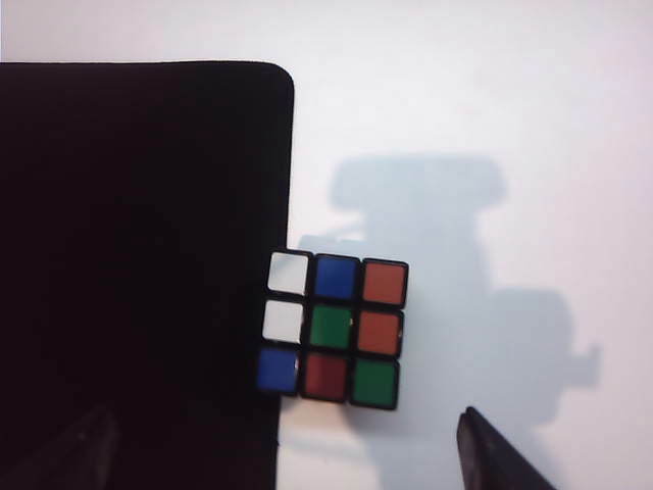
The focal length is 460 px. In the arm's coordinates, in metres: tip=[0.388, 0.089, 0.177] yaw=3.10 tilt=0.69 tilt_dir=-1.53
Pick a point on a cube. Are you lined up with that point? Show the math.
Cube: at (333, 328)
Where the gripper would land if it went straight down: (327, 370)
Offset right in the image ≈ 0.002 m
Offset up in the image ≈ 0.016 m
Image right, in the arm's axes = (cos(yaw), sin(yaw)) = (cos(3.10), sin(3.10)) = (-0.999, 0.042)
Image up, in the arm's axes = (-sin(yaw), cos(yaw)) = (-0.042, -0.999)
Move = offset right * image right + offset up * image up = 0.002 * (-0.999, 0.042) + 0.016 * (-0.042, -0.999) = (-0.003, -0.016) m
New position = tip + move = (0.388, 0.089) + (-0.003, -0.016) = (0.385, 0.073) m
Distance to move = sqrt((-0.003)^2 + (-0.016)^2) = 0.016 m
Lined up (within 0.02 m)? 0.016 < 0.02, so yes
